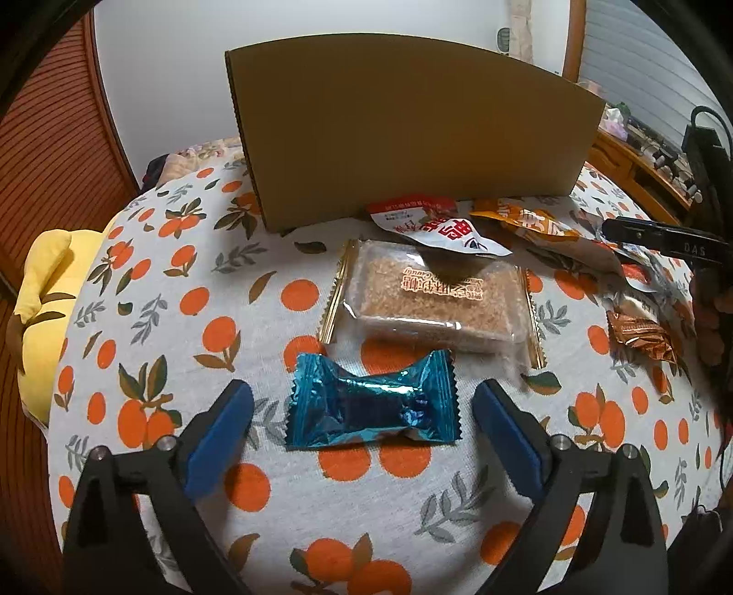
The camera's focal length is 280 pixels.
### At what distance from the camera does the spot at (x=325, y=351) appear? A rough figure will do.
The spot at (x=325, y=351) appears at a camera distance of 5 in.

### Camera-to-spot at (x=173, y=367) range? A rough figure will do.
From where the picture was taken, the spot at (x=173, y=367) is about 5 in away.

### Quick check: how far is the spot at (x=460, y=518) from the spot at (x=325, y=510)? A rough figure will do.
The straight-line distance between the spot at (x=460, y=518) and the spot at (x=325, y=510) is 2 in.

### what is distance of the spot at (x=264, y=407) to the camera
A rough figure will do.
The spot at (x=264, y=407) is at a depth of 4 in.

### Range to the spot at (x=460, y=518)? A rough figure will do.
The spot at (x=460, y=518) sits 3 in from the camera.

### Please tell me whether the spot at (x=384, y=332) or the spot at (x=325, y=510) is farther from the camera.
When the spot at (x=384, y=332) and the spot at (x=325, y=510) are compared by camera distance, the farther is the spot at (x=384, y=332).

